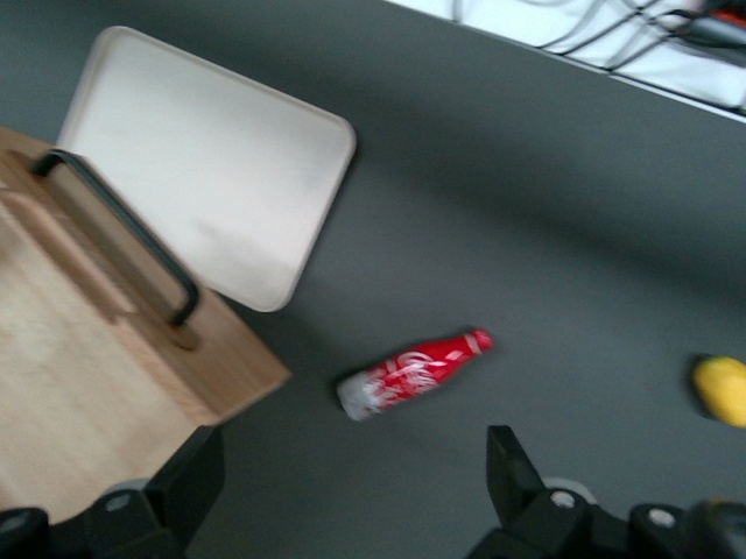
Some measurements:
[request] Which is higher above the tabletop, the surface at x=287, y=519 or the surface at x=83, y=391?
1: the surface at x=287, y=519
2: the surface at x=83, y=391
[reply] 2
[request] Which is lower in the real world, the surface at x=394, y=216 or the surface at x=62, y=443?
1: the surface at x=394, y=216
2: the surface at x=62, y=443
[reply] 1
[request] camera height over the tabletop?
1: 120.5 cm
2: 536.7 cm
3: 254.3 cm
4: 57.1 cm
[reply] 4
